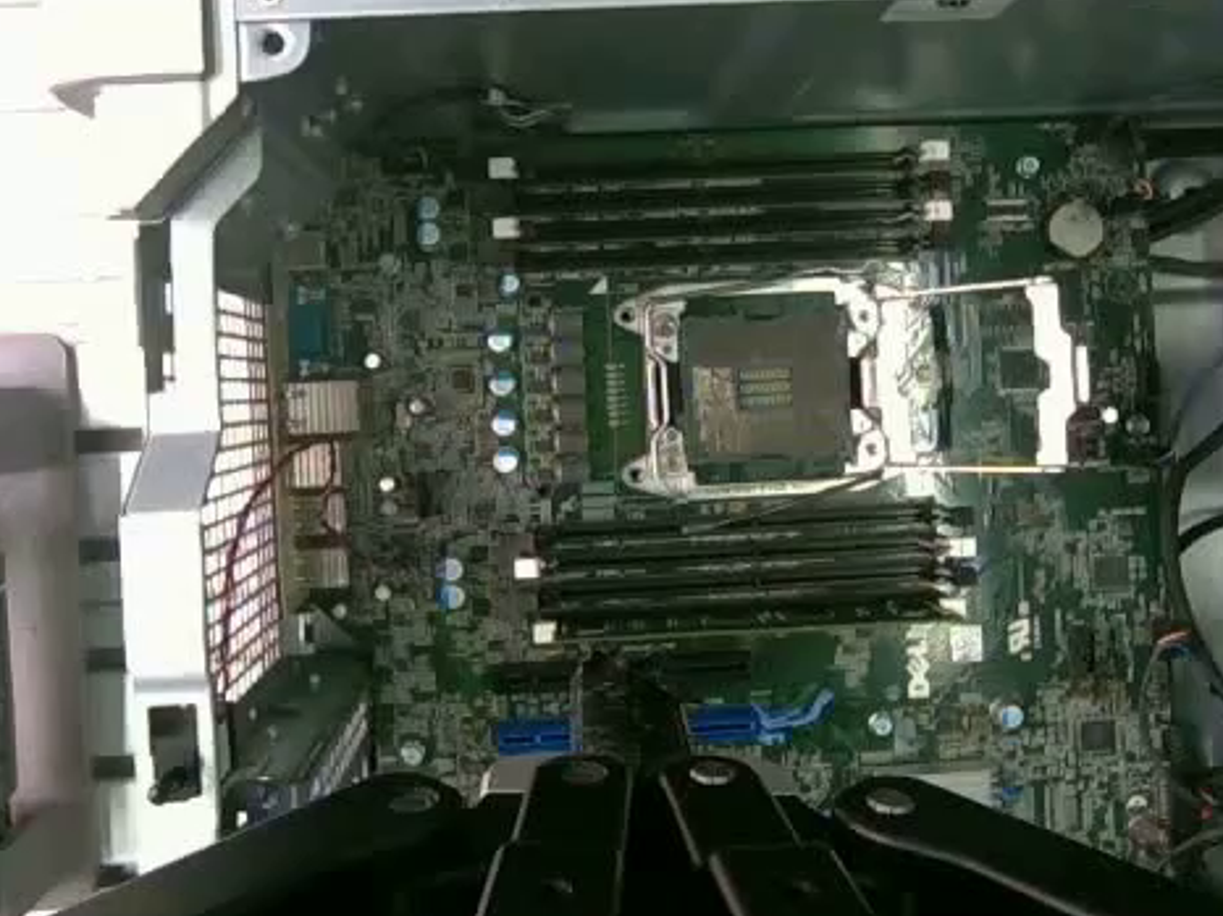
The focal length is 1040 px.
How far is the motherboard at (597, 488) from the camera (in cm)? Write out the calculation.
Physical span: about 30.2 cm
Edge pixels: (287, 488), (1153, 488)
Span in pixels = 1153 - 287 = 866 px
Depth = focal length * physical span / span in pixels = 1040 * 30.2 / 866 = 36.3 cm
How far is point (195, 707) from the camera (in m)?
0.21
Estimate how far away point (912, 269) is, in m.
0.36
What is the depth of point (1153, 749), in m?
0.36
